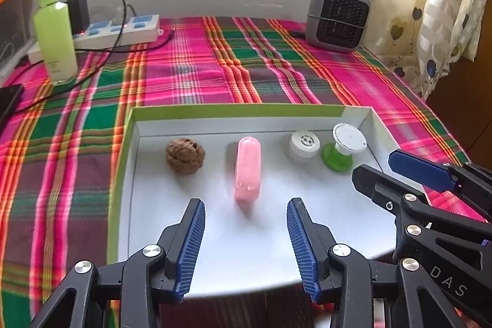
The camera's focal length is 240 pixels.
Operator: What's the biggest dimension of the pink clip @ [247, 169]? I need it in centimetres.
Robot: Around 5.0 centimetres long.
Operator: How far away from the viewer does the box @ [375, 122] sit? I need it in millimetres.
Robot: Roughly 227 millimetres from the viewpoint.
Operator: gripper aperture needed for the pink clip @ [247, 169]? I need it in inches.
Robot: Around 0.7 inches, I'd say.
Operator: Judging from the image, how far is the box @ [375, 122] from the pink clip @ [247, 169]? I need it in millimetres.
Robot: About 153 millimetres, straight-line.
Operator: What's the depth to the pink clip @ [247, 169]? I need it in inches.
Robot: Roughly 6.8 inches.
